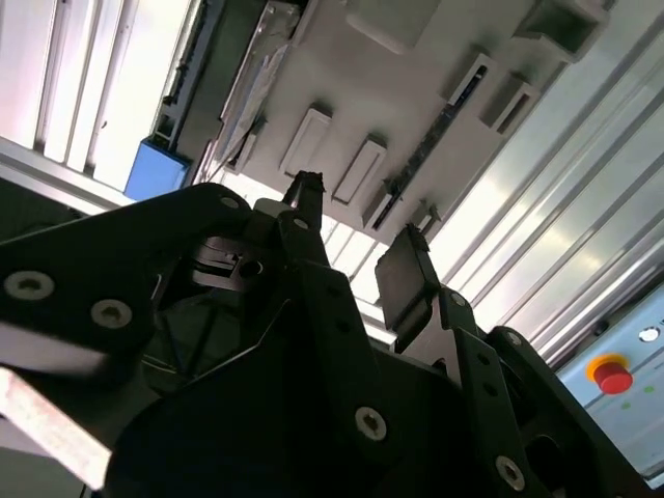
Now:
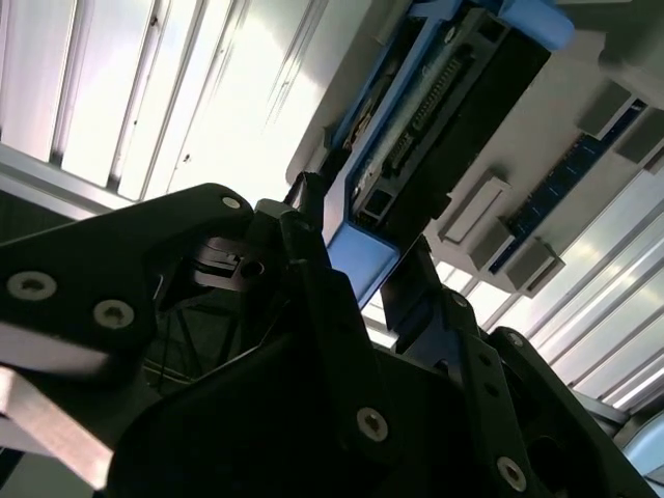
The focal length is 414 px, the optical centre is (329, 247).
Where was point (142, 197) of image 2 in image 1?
[66, 160]
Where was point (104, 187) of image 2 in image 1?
[31, 149]
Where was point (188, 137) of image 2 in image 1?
[102, 104]
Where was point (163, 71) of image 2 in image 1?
[74, 43]
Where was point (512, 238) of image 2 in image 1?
[389, 196]
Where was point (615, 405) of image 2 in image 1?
hidden
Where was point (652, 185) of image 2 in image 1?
[522, 152]
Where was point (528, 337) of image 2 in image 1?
hidden
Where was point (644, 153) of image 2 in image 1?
[496, 118]
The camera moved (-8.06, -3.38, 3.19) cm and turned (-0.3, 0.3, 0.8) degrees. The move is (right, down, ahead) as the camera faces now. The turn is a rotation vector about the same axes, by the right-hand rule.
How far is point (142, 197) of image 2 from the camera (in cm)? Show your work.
Match in image 1: (66, 160)
Lens distortion: small
Without the rotation = (66, 160) rotated by (0.3, -0.3, -0.8) degrees = (61, 161)
Disparity in x = 61 − 142 = -81 px
Pixels from centre = 61 − 329 = -268 px
Depth = (focal length × move right − pixels from centre × move ahead) / disparity = (414 × (-8.06) − (-268) × 3.19) / (-81) = (-3336.84 − (-854.92)) / (-81) = -2481.92 / (-81) = 30.6 cm
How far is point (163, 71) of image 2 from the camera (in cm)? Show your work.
Match in image 1: (74, 43)
Lens distortion: small
Without the rotation = (74, 43) rotated by (0.3, -0.3, -0.8) degrees = (67, 43)
Disparity in x = 67 − 163 = -96 px
Pixels from centre = 67 − 329 = -262 px
Depth = (focal length × move right − pixels from centre × move ahead) / disparity = (414 × (-8.06) − (-262) × 3.19) / (-96) = (-3336.84 − (-835.78)) / (-96) = -2501.06 / (-96) = 26.1 cm
